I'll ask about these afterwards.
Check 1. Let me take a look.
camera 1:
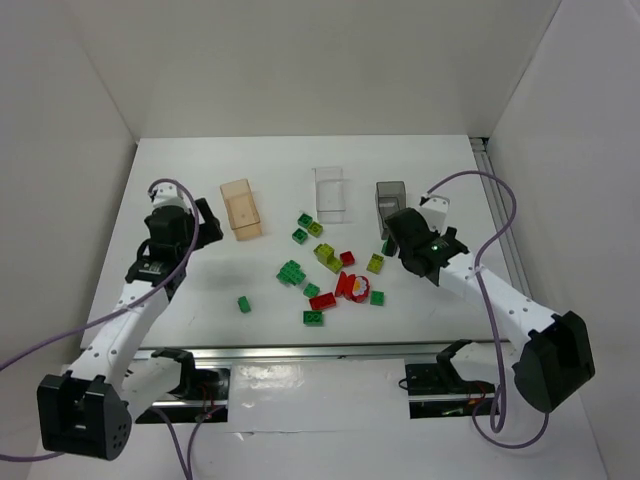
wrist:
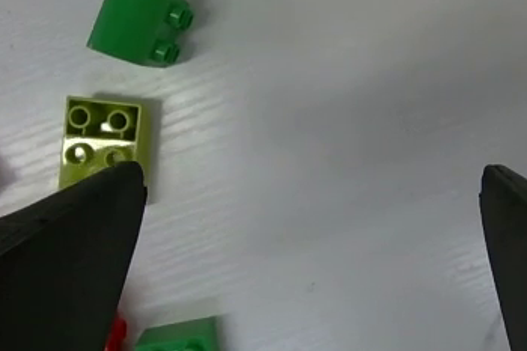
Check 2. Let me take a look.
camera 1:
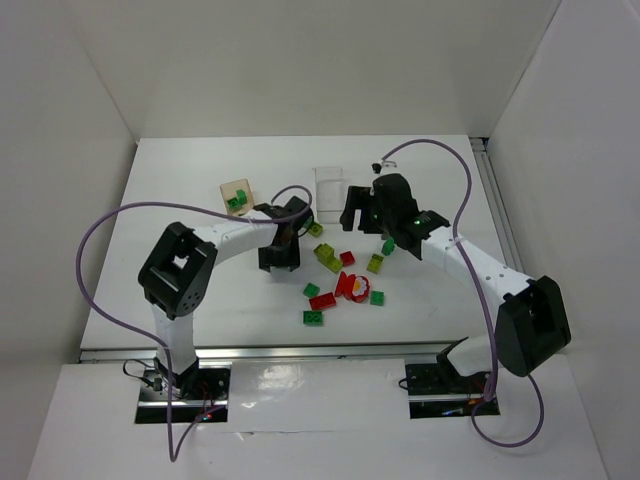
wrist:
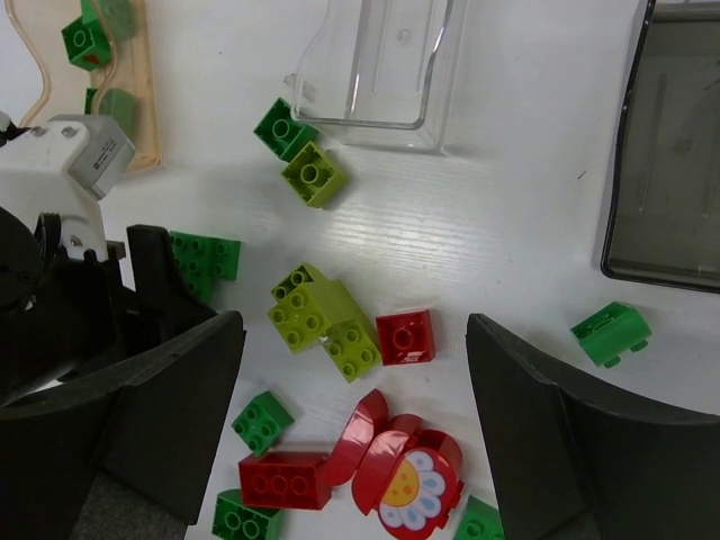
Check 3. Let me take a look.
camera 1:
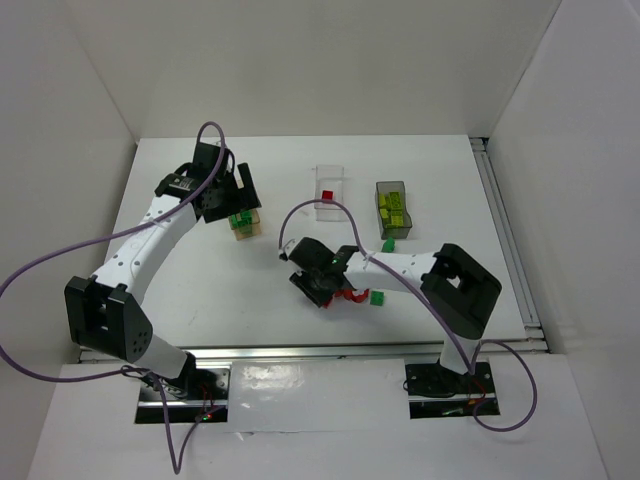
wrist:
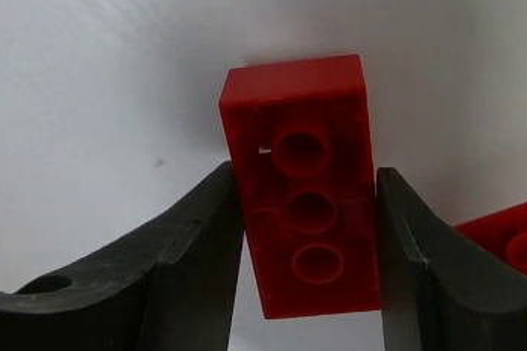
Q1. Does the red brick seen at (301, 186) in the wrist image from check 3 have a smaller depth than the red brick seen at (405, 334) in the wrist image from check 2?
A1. yes

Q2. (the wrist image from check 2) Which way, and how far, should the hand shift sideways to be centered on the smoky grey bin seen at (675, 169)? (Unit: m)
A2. right 0.177 meters

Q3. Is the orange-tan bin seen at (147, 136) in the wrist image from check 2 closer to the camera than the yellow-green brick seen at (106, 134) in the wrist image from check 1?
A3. no

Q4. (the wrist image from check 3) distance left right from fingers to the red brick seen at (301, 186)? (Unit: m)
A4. left 0.001 meters

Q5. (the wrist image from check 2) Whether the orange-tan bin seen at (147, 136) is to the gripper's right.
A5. no

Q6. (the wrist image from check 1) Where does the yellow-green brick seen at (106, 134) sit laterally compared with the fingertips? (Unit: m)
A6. left 0.089 meters

